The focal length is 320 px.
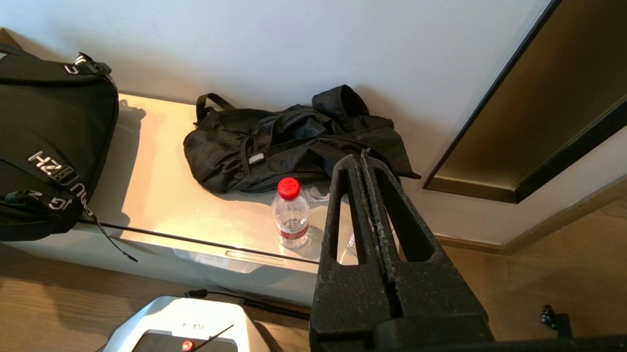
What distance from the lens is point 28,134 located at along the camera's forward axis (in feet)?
1.659

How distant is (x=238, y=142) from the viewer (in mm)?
633

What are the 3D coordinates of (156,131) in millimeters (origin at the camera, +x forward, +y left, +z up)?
(748, 378, 111)

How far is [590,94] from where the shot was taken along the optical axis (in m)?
0.614

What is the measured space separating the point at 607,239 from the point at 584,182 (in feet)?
3.540

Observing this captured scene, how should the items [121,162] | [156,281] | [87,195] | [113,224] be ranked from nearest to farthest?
[87,195] → [113,224] → [121,162] → [156,281]

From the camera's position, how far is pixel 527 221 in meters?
1.158

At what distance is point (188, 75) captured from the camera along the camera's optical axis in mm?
717

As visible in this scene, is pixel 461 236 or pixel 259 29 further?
pixel 461 236

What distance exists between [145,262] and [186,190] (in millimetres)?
304

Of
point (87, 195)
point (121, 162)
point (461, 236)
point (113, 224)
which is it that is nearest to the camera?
point (87, 195)

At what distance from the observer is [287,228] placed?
518mm

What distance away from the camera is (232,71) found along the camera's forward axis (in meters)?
0.681

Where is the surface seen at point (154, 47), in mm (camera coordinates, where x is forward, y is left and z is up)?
(659, 341, 276)

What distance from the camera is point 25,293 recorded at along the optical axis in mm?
1251

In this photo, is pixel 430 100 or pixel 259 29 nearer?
pixel 259 29

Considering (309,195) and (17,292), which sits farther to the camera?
(17,292)

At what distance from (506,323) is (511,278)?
8.23 inches

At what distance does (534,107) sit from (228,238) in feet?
2.273

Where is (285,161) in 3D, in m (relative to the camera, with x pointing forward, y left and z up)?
(0.587, 0.055, 0.030)

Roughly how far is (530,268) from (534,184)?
865 mm

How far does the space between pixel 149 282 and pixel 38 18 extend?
951 millimetres

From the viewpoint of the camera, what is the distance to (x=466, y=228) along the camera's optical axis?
1309mm
